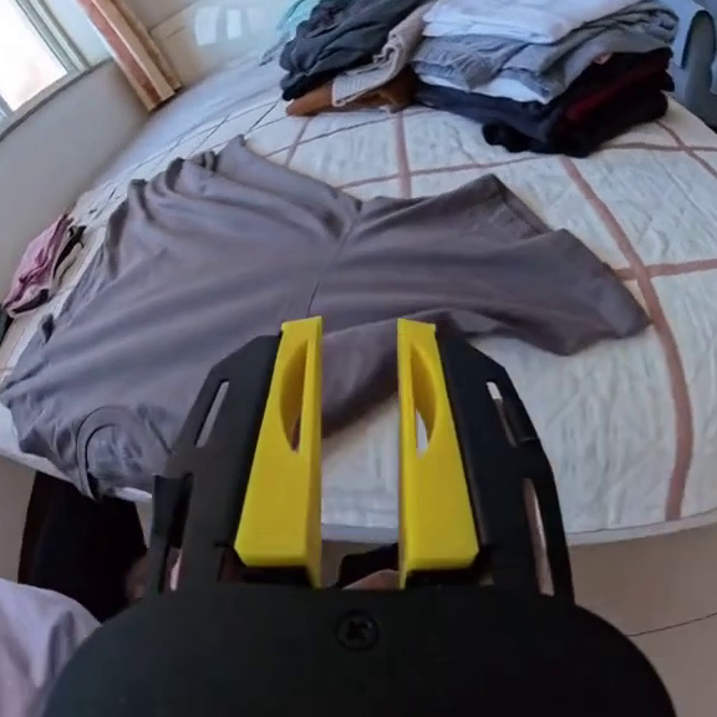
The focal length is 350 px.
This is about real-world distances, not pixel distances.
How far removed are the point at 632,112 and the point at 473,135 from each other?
0.22 m

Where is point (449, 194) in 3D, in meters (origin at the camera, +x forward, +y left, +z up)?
(0.309, -0.087, 0.158)

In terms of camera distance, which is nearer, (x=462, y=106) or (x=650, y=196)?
(x=650, y=196)

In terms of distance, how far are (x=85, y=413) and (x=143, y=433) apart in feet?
0.46

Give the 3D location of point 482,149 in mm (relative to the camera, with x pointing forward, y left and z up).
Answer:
(379, -154, 263)

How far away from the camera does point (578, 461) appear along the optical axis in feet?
0.63

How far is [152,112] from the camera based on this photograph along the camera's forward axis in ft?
5.18

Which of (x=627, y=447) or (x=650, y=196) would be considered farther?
(x=650, y=196)

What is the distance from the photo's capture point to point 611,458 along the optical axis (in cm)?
18.3

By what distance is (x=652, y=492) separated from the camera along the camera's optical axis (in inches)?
6.53

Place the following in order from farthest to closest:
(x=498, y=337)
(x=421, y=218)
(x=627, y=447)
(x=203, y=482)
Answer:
(x=421, y=218) → (x=498, y=337) → (x=627, y=447) → (x=203, y=482)

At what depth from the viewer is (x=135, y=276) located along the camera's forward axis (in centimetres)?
46.6

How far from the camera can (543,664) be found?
0.119 feet

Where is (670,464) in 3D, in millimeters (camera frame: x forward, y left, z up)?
(164, -201, -67)

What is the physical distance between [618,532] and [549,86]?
41.4cm

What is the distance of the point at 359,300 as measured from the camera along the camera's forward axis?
288 mm

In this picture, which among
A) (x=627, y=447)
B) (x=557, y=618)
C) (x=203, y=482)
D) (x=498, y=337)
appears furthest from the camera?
(x=498, y=337)

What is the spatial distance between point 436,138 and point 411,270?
26.8 cm

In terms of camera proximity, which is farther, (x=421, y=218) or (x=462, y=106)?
(x=462, y=106)

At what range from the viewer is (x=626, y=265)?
22.9 cm

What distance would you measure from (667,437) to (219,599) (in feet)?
0.84

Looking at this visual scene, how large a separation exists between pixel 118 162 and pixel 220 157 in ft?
3.35

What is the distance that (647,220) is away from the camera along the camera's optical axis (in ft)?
0.79
